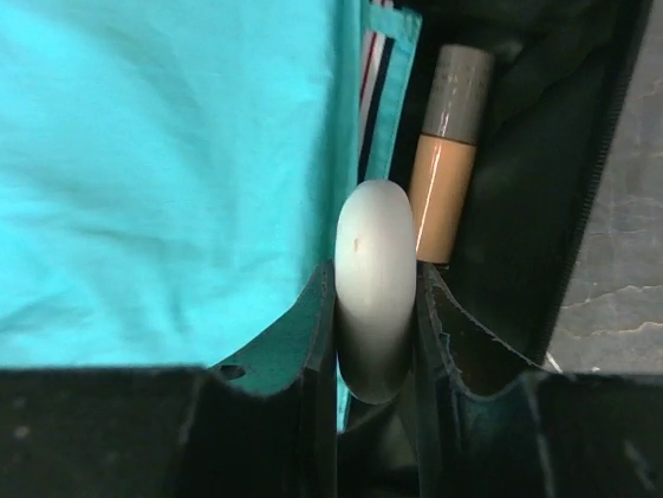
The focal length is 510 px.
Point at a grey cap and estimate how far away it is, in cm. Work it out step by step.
Position in the image: (459, 92)
Edge pixels: (448, 139), (468, 48)
Span in pixels = sqrt((468 - 448)**2 + (139 - 48)**2) = 93 px
Actual span ~ 4.5 cm
Distance = focal length * actual span / span in pixels = 510 * 4.5 / 93 = 24.7 cm
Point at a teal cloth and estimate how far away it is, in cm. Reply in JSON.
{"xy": [124, 63], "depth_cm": 22.6}
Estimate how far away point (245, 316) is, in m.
0.214
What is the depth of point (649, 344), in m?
0.285
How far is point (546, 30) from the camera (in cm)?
23.6
